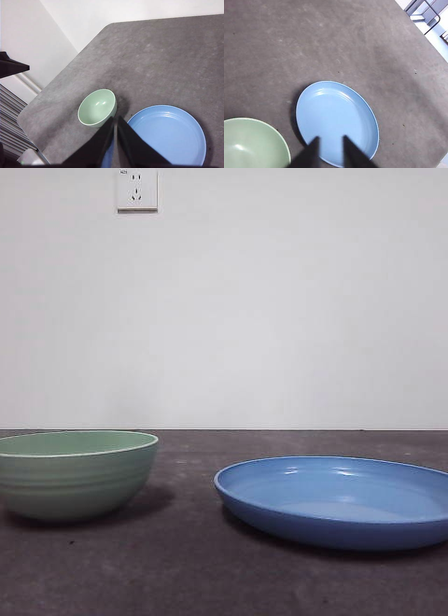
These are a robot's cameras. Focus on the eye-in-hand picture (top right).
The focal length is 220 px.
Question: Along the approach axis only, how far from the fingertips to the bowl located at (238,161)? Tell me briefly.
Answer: Something like 18.0 centimetres.

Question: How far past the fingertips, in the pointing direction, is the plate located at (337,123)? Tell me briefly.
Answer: Estimated 31.7 centimetres.

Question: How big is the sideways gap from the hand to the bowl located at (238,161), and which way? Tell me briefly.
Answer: From here, 14.8 centimetres to the left.

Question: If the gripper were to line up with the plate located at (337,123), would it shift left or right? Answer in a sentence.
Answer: I'd say right.

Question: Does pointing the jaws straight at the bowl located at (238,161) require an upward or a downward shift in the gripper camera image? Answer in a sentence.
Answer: Shift down, then it points at the bowl located at (238,161).

